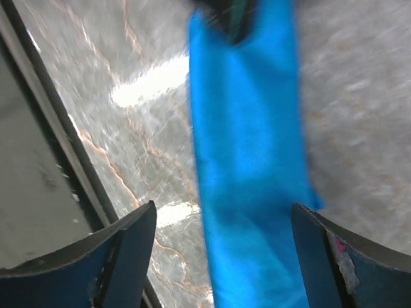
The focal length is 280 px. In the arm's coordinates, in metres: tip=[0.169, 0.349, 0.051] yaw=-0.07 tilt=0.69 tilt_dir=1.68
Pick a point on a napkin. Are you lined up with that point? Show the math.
Napkin: at (250, 213)
Where the gripper would land if it went straight down: (227, 200)
Offset right in the image ≈ 0.014 m
Offset up in the image ≈ -0.007 m
Image right, in the arm's axes = (cos(yaw), sin(yaw)) = (cos(-0.07), sin(-0.07)) = (0.998, -0.070)
Image up, in the arm's axes = (-sin(yaw), cos(yaw)) = (0.070, 0.998)
Move = offset right × image right + offset up × image up = 0.014 × (0.998, -0.070) + (-0.007) × (0.070, 0.998) = (0.013, -0.008) m
New position = tip + move = (0.169, 0.349) + (0.013, -0.008) = (0.182, 0.341) m
Distance to move = √(0.013² + (-0.008)²) = 0.015 m
Lined up (within 0.02 m)? 0.015 < 0.02, so yes
